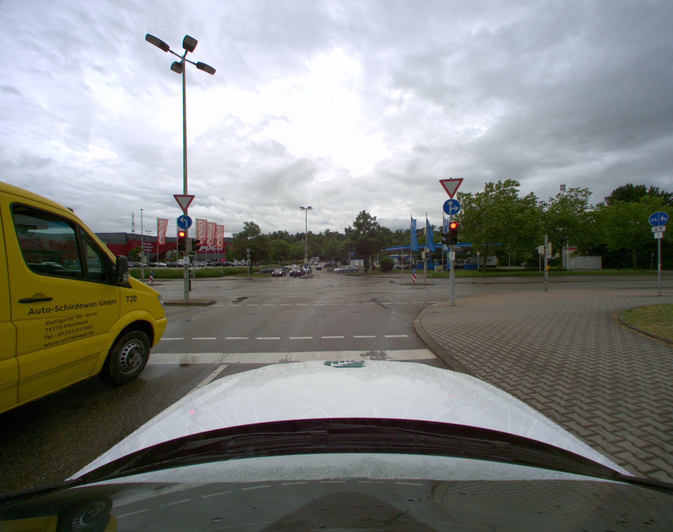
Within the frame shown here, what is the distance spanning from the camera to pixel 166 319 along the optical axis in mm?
4138

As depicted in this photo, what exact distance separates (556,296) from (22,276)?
1504cm

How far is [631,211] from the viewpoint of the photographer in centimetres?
3646

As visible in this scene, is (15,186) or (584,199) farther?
(584,199)

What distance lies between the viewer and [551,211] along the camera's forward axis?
127ft

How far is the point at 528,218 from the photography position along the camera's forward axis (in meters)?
28.5

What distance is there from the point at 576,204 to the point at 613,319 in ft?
131

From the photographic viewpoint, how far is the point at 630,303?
27.3 ft

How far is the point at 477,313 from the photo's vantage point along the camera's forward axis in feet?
24.3

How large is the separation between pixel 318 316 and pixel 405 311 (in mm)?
2993

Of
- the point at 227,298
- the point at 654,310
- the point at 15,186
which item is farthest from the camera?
the point at 227,298

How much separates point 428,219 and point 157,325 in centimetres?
4376

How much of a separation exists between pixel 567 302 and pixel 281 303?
35.8ft

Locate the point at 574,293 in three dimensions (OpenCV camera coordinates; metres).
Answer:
(11.36, 1.37, 12.24)

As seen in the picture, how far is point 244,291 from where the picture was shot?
1639 cm

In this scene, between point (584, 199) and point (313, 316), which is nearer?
point (313, 316)

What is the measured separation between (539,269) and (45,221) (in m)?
52.7

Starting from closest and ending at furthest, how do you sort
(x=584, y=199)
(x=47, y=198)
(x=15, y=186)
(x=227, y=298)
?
(x=15, y=186), (x=47, y=198), (x=227, y=298), (x=584, y=199)

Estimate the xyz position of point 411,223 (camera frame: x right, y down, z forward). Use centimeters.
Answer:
(1236, -716, 4407)

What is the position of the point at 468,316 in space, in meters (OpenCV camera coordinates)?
(3.54, 1.43, 6.99)

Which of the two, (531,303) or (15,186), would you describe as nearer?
(15,186)

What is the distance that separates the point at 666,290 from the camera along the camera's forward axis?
12817 mm

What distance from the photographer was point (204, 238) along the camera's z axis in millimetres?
39322
